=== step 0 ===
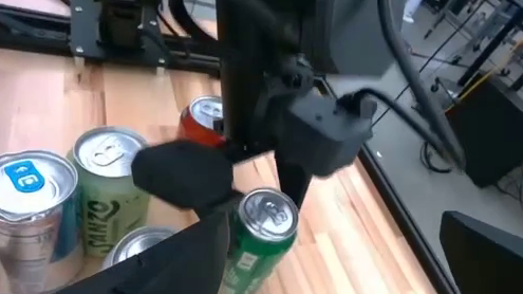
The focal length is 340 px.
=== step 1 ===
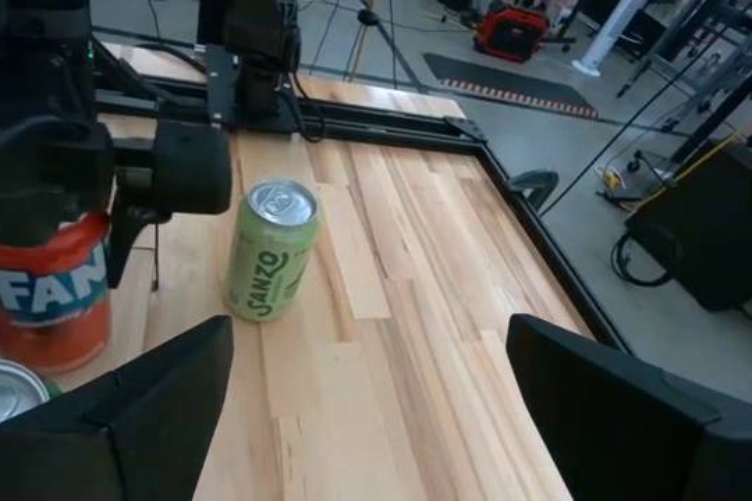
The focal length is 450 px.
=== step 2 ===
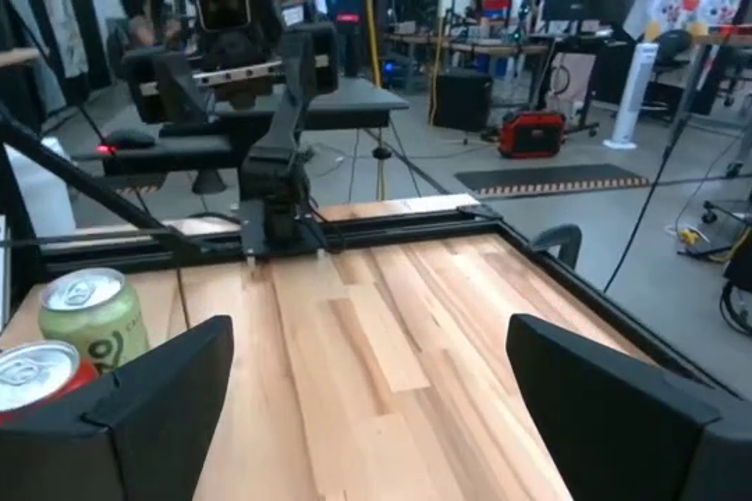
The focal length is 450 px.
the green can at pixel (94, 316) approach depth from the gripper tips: 17.4 centimeters
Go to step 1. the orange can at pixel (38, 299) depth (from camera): 22.4 centimeters
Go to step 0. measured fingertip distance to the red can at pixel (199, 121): 26.0 centimeters
